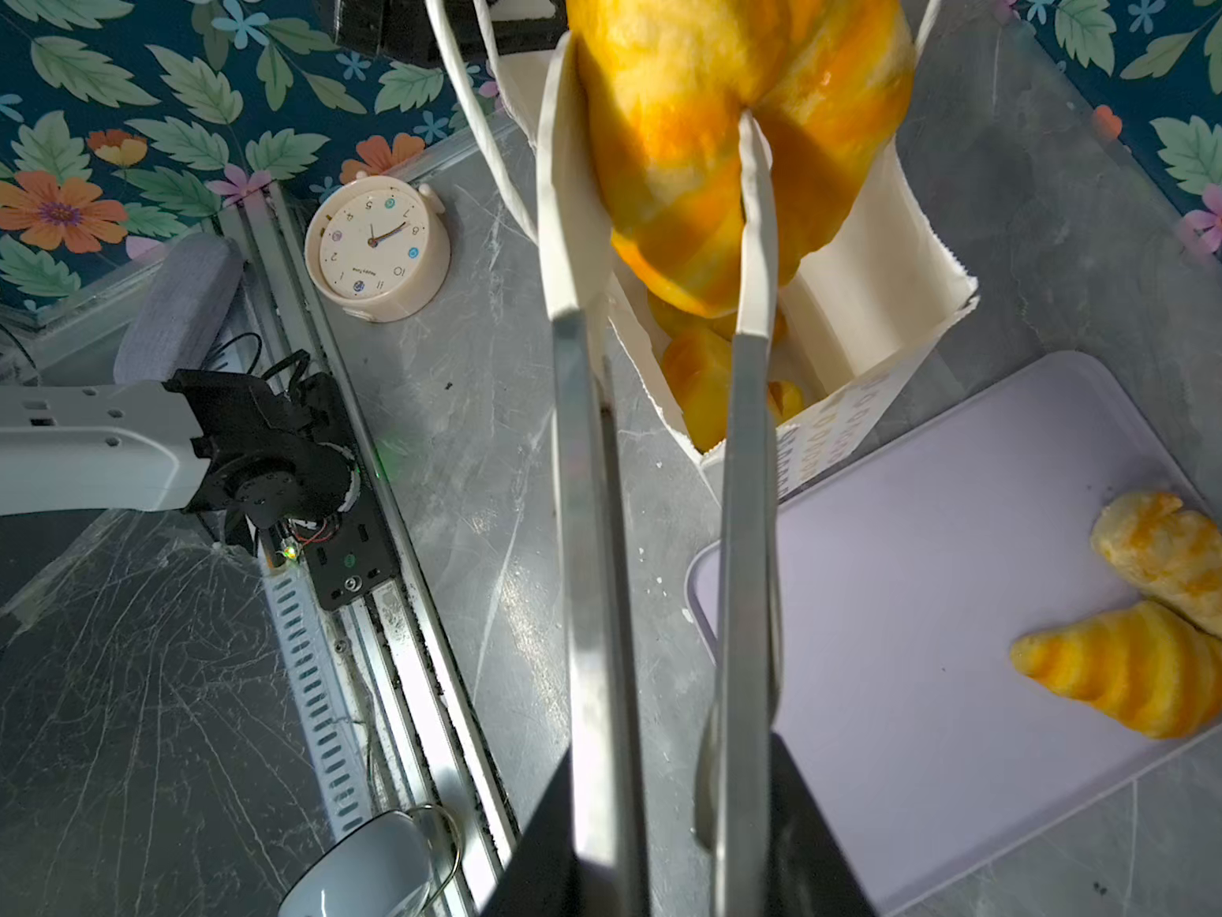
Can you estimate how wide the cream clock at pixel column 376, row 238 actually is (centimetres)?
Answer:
About 13.7 centimetres
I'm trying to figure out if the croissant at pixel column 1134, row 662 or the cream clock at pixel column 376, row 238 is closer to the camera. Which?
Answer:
The croissant
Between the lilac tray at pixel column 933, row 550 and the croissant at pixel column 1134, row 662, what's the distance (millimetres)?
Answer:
About 136 millimetres
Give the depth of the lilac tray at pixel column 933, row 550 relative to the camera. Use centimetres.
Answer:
About 42.3 centimetres
